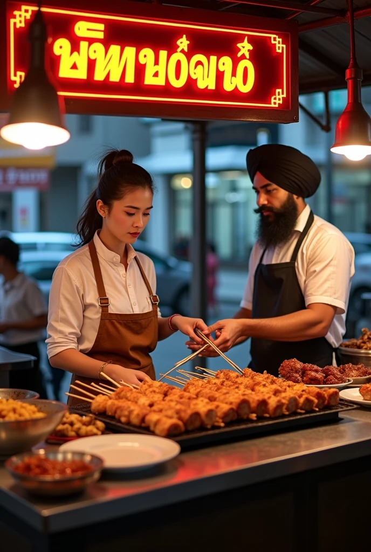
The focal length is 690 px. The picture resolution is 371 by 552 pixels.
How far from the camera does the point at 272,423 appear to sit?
2.63m

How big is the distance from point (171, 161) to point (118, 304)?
23044mm

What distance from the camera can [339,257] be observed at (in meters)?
3.99

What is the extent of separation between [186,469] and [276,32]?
85.2 inches

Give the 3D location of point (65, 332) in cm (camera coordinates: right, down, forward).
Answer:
(-57, 27, 331)

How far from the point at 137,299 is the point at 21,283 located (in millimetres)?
3421

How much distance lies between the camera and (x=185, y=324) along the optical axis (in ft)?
11.8

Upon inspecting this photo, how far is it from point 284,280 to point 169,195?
23.8 meters

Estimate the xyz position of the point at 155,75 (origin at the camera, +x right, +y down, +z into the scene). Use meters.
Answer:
(-0.14, -0.89, 3.09)

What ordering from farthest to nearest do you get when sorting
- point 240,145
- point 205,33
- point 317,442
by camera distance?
point 240,145 → point 205,33 → point 317,442

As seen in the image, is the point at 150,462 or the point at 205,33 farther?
the point at 205,33

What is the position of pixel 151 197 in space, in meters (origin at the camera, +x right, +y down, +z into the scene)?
(-0.17, -0.39, 3.47)

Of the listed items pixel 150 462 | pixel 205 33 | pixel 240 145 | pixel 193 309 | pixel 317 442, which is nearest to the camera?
pixel 150 462

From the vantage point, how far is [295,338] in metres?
3.96

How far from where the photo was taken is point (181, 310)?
1597 centimetres

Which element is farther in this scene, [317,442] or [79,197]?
[79,197]

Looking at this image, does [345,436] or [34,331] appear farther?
[34,331]

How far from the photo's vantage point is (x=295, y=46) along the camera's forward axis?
3412mm

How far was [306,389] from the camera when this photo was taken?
290 centimetres

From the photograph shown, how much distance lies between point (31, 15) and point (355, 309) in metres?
12.5

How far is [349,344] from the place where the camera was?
4.09m

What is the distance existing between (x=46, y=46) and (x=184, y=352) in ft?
31.7

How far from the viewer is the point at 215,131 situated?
2369cm
